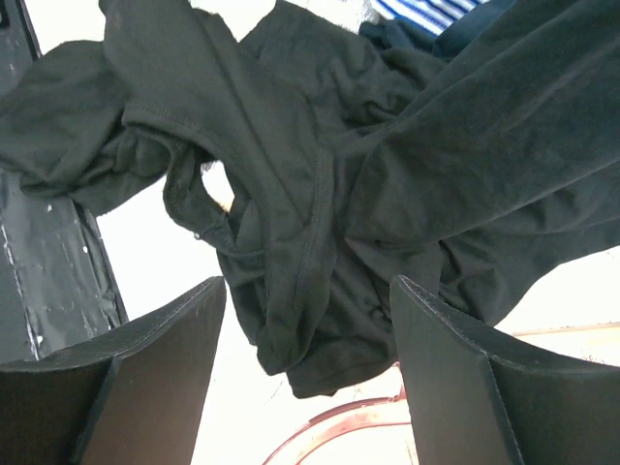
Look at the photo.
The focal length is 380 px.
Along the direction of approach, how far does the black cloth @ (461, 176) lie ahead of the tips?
6.0 cm
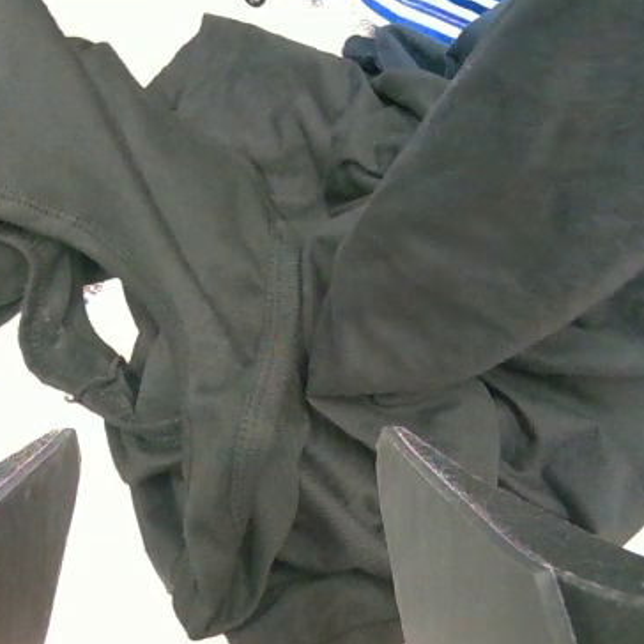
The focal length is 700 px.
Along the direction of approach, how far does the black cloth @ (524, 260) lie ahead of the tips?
6.2 cm
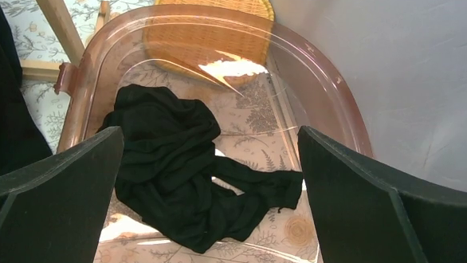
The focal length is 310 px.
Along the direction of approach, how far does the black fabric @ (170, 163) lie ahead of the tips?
8.7 cm
